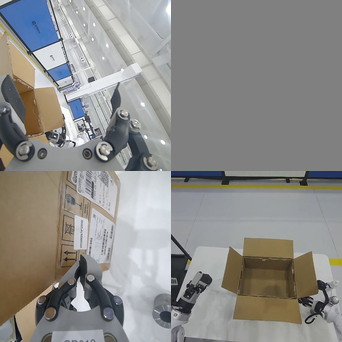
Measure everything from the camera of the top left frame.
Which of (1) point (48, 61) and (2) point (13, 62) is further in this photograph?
(1) point (48, 61)

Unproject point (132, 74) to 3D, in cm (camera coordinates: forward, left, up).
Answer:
(705.6, -280.8, 70.8)

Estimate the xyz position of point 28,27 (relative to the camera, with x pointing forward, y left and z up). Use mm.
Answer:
(2283, 1362, 1422)

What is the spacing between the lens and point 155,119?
24.720 feet

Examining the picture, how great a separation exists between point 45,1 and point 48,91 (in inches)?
92.14

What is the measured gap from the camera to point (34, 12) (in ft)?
6.770

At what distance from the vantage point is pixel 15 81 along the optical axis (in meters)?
0.398

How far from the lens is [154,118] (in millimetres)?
7543

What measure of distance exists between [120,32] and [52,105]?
27.765 feet

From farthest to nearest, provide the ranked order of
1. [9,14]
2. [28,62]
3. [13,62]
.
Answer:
[9,14]
[28,62]
[13,62]

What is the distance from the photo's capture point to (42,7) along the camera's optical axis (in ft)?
6.783

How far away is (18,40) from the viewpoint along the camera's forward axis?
2.468 meters

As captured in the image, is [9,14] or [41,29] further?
[41,29]

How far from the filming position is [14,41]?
89.43 inches

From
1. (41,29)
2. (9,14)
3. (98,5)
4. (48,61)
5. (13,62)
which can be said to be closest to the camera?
(13,62)

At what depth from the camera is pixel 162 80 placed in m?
6.975

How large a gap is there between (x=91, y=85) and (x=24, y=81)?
7066 millimetres

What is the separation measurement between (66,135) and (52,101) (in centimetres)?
19.5

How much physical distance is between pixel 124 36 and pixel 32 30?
268.24 inches

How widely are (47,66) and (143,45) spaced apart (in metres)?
6.413

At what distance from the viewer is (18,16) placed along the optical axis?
1956 millimetres

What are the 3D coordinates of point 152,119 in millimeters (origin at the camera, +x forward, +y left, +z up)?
(7547, -4150, -2171)

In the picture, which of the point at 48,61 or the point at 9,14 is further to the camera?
the point at 48,61
